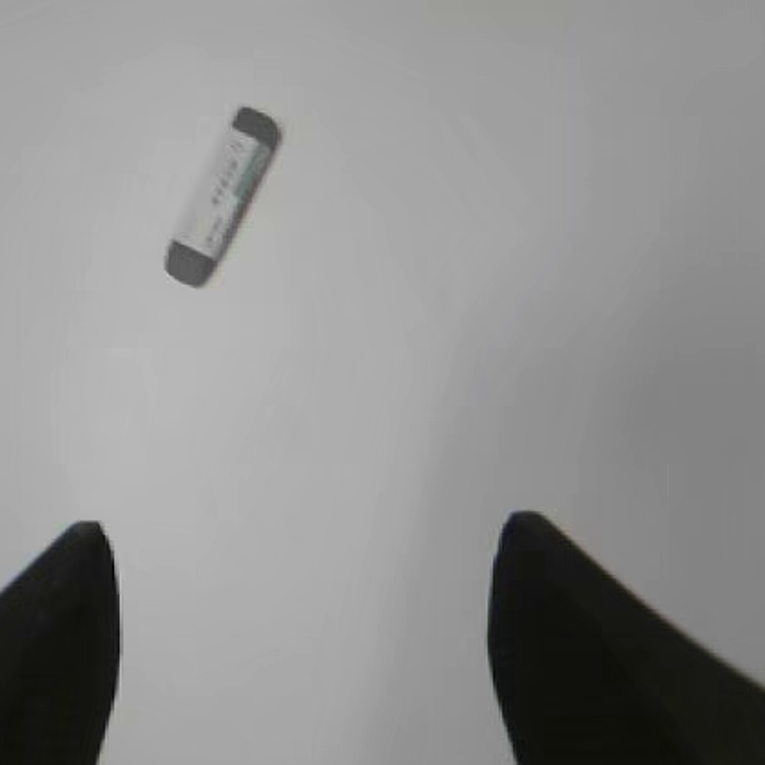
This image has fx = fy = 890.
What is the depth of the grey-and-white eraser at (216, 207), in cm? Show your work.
Real size ≈ 6.4 cm
Edge pixels: (181, 279), (263, 115)
Size in pixels = √((263 - 181)² + (279 - 115)²) = 183 px
Depth = focal length · real size / size in pixels = 890 · 6.4 / 183 = 31.1 cm
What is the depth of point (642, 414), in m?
0.312
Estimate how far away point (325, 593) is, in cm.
32.3
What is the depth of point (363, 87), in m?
0.314
